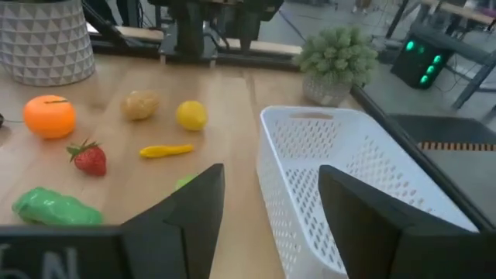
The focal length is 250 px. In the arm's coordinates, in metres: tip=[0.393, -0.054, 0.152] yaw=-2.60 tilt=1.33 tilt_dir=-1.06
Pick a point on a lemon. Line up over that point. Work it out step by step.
Lemon: at (191, 116)
Where the gripper would land: below the picture
Offset right in the picture ≈ -0.073 m
Offset up in the picture ≈ 0.232 m
Picture right, in the arm's axes = (cos(yaw), sin(yaw)) = (cos(-2.60), sin(-2.60)) = (-0.857, -0.516)
Picture up, in the arm's axes = (-sin(yaw), cos(yaw)) = (0.516, -0.857)
Move = offset right × picture right + offset up × picture up = -0.073 × (-0.857, -0.516) + 0.232 × (0.516, -0.857) = (0.182, -0.161) m
Goal = tip + move = (0.393, -0.054) + (0.182, -0.161) = (0.575, -0.215) m
Length of the move = √(0.182² + (-0.161)²) = 0.243 m
Lined up already (within 0.02 m)? 0.243 ≥ 0.02, so no
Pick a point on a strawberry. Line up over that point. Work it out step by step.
Strawberry: at (88, 157)
Where the gripper would land: below the picture
Offset right in the picture ≈ -0.170 m
Offset up in the picture ≈ 0.137 m
Picture right, in the arm's axes = (cos(yaw), sin(yaw)) = (cos(-2.60), sin(-2.60)) = (-0.857, -0.516)
Picture up, in the arm's axes = (-sin(yaw), cos(yaw)) = (0.516, -0.857)
Move = offset right × picture right + offset up × picture up = -0.170 × (-0.857, -0.516) + 0.137 × (0.516, -0.857) = (0.216, -0.030) m
Goal = tip + move = (0.393, -0.054) + (0.216, -0.030) = (0.609, -0.084) m
Length of the move = √(0.216² + (-0.030)²) = 0.218 m
Lined up already (within 0.02 m)? 0.218 ≥ 0.02, so no
